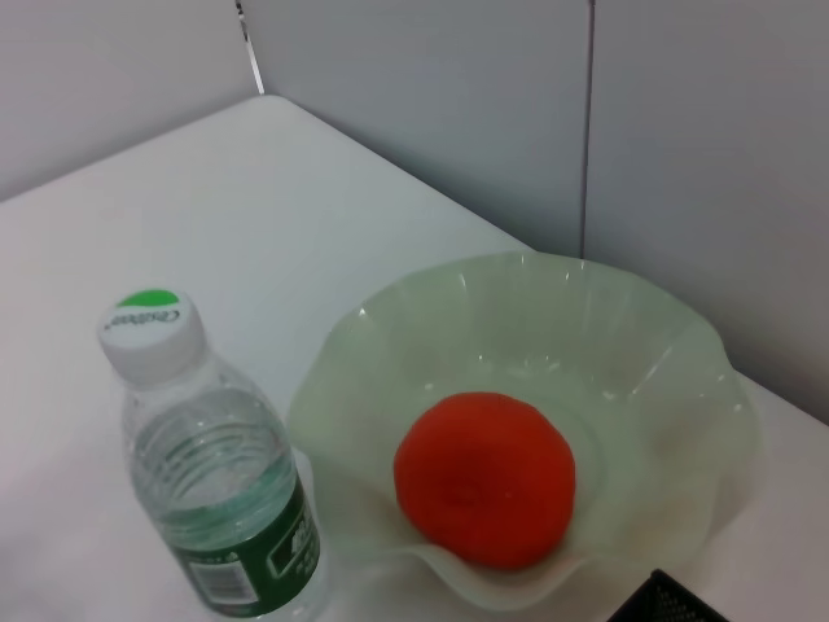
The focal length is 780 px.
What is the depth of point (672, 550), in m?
0.338
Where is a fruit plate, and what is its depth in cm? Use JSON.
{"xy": [577, 337], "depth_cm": 44.2}
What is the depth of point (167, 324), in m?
0.270
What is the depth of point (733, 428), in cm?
37.5
